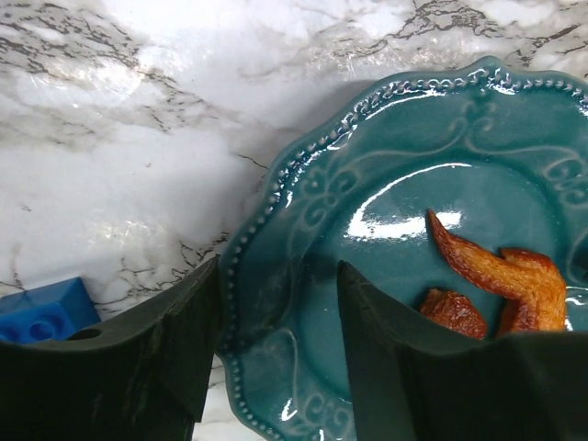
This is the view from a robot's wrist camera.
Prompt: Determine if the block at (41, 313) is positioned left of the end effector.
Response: yes

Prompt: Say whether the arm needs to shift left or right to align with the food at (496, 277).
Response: right

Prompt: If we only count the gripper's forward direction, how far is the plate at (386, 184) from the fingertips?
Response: approximately 0.024m

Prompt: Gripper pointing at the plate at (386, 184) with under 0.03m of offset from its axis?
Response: no

